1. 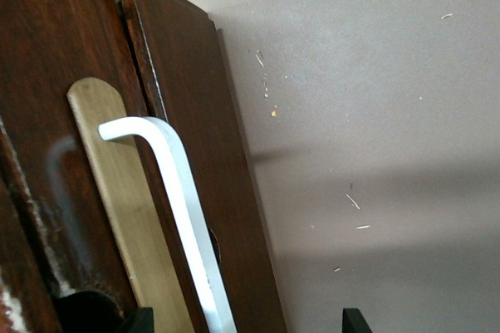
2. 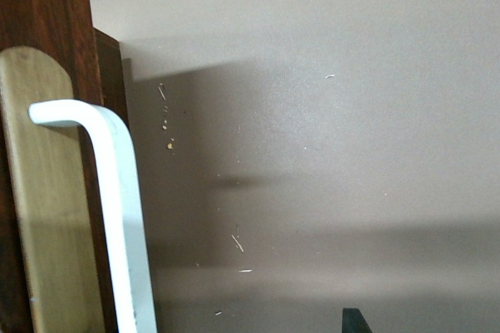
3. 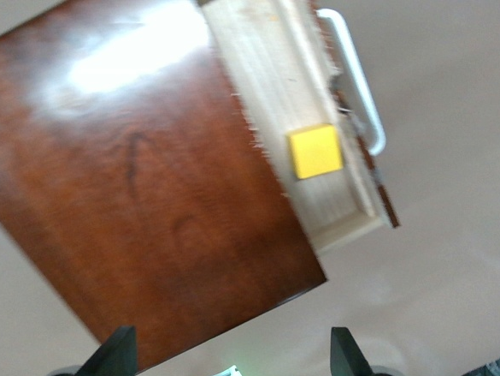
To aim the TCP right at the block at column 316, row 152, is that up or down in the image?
Up.
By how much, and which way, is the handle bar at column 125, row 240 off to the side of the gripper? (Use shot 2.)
Left: 40 millimetres.
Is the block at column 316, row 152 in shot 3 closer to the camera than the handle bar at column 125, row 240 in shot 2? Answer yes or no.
No.
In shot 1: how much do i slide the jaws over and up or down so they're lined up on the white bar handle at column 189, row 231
Left: 22 millimetres, up: 50 millimetres.
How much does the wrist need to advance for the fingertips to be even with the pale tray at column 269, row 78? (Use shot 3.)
Approximately 231 millimetres.
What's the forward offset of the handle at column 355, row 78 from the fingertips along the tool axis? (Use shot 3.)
Approximately 216 millimetres.
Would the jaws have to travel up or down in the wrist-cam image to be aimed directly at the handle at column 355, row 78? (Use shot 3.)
Up.
